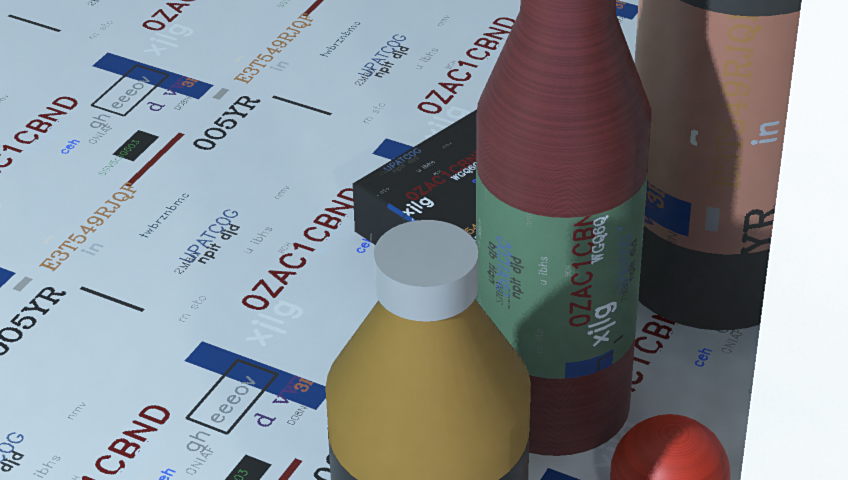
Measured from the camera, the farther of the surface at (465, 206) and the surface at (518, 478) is the surface at (465, 206).
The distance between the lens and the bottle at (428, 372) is 57 centimeters.
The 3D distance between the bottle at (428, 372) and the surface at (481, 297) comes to 15 centimeters.
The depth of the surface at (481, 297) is 72 centimeters.
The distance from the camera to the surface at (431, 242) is 57 centimeters.
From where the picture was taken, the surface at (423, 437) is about 58 centimeters away.
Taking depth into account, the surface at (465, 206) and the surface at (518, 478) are 23 centimeters apart.
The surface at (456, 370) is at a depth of 57 centimeters.
